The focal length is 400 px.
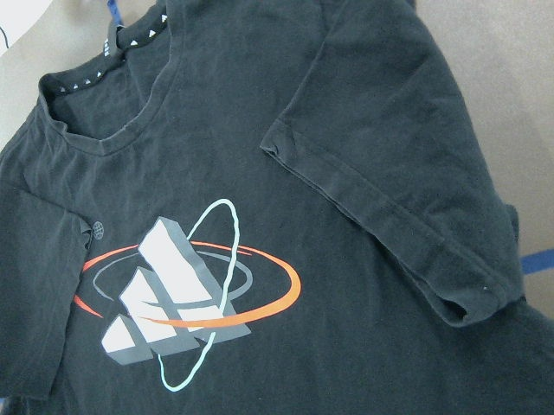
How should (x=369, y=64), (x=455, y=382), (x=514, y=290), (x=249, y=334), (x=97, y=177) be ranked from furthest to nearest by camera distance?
1. (x=97, y=177)
2. (x=249, y=334)
3. (x=369, y=64)
4. (x=455, y=382)
5. (x=514, y=290)

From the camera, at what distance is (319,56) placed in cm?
27.6

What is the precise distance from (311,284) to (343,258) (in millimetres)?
30

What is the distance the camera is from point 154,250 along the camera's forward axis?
350 mm

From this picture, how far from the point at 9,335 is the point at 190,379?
9.40 inches

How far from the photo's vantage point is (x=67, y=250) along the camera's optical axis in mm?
407

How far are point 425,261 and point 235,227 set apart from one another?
14.8 centimetres

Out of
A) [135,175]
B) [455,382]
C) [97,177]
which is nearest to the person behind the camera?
[455,382]

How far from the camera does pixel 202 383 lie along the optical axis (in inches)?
12.42

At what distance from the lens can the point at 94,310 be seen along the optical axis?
0.38m

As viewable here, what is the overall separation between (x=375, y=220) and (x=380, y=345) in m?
0.08

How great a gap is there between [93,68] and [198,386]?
0.32 metres

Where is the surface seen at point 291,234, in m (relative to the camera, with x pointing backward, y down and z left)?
(-0.288, 0.021, -0.009)

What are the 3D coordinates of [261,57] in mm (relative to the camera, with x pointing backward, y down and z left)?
(-309, -115, 13)

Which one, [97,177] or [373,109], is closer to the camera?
[373,109]

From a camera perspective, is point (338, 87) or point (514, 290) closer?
point (514, 290)

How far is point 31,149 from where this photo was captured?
45.1 cm

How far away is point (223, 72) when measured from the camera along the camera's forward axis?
32.7 cm

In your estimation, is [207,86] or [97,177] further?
[97,177]

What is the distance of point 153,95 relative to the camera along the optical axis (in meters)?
0.35

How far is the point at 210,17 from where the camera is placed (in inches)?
13.21

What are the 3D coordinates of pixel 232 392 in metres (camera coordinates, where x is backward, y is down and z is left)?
(-0.302, 0.140, 0.034)

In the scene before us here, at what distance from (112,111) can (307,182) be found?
0.22m
